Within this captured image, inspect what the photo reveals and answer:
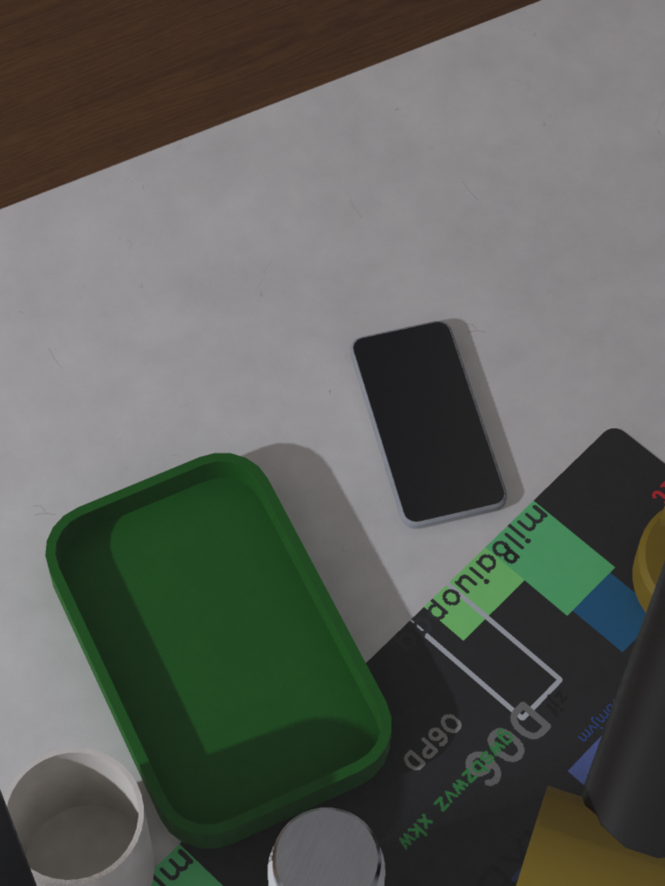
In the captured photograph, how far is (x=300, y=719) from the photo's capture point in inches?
51.62

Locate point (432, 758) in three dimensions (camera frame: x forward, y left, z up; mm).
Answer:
(1303, -62, -196)

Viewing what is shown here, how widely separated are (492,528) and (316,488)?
4.69 inches

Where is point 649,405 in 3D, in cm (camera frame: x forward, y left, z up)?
(142.7, -21.5, 2.6)

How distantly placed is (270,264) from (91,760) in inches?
16.56

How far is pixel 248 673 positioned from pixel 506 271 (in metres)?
0.354

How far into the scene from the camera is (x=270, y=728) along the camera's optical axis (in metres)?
1.308

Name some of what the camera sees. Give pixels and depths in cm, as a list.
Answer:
- tray (217,650): 133.3 cm

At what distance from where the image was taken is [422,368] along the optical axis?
143.1 cm

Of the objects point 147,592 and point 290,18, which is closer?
point 147,592

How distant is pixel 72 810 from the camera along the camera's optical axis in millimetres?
1280

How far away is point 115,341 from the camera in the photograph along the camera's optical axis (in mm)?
1449

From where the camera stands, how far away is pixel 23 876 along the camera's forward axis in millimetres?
1092

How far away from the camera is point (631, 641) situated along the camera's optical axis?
4.403 feet

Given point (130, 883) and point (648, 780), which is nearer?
point (648, 780)

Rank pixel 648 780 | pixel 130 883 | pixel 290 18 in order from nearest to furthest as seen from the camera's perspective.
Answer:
1. pixel 648 780
2. pixel 130 883
3. pixel 290 18

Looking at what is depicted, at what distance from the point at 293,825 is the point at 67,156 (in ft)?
4.130

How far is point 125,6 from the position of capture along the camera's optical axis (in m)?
2.382
